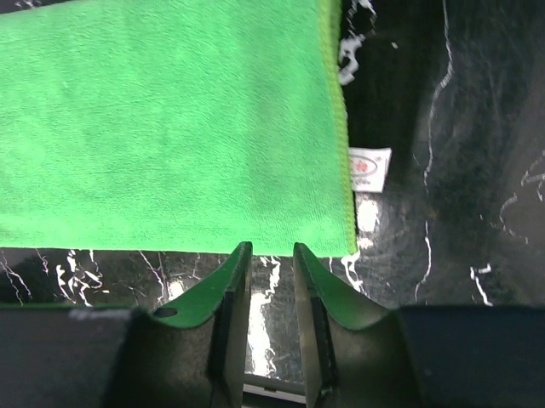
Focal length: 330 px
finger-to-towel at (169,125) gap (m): 0.10
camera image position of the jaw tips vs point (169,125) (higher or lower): lower
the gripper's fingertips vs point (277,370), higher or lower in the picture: higher
